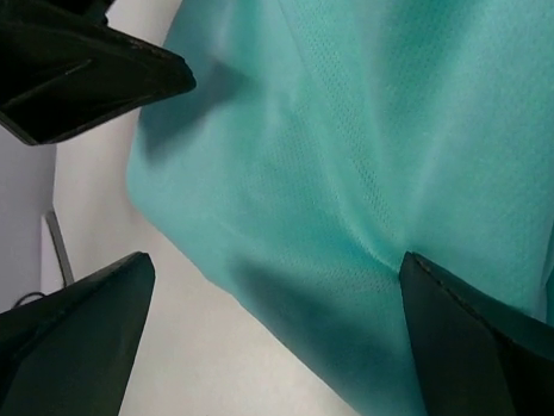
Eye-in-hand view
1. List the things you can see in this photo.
A piece of teal fabric on a pale surface, dark gripper parts, and a thin grey strip and a bit of dark cable at the left edge.
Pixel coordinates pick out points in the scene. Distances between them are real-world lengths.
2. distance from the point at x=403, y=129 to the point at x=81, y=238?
Best guess: 54.6 cm.
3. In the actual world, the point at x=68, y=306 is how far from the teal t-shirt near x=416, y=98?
roughly 10.7 cm
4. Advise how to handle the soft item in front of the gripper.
Pinch a fold or edge of the fabric gently and lift it slowly so it doesn't bunch up or snag.
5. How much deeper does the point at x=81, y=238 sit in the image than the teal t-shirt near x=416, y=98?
That's about 46.5 cm.
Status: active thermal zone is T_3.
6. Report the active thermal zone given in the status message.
The active thermal zone is T_3.
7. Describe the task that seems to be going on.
A gripper seems to be handling a piece of fabric, perhaps to fold or move it.
